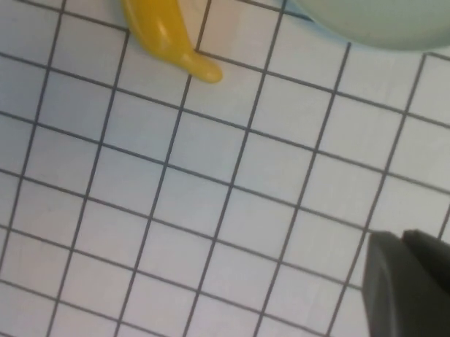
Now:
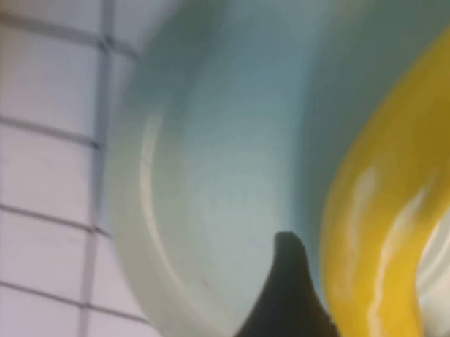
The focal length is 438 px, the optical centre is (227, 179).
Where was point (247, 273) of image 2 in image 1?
out of view
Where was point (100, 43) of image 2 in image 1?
out of view
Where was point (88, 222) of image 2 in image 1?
out of view
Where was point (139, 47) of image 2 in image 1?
out of view
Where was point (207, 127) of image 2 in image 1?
out of view
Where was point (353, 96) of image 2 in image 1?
out of view
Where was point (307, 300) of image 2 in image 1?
on the gripper
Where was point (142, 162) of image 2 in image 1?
out of view
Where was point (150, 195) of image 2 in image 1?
out of view
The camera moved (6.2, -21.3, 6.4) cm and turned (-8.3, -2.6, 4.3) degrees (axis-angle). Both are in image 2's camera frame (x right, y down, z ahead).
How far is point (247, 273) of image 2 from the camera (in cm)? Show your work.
Same point in image 1: out of view, so can't triangulate
Depth ~ 20.0 cm
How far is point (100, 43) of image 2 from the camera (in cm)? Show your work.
Same point in image 1: out of view, so can't triangulate
Depth ~ 17.5 cm
